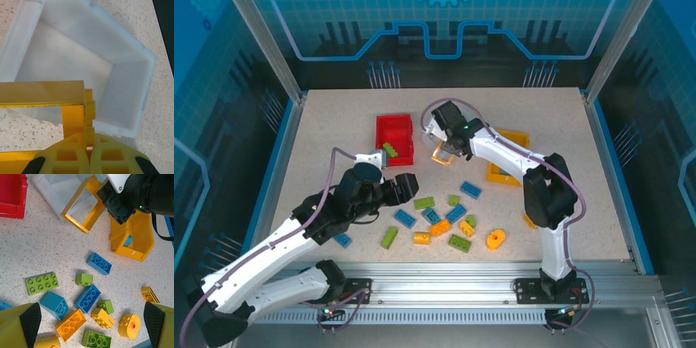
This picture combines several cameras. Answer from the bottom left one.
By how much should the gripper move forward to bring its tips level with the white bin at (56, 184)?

392 mm

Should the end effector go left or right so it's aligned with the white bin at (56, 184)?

Left

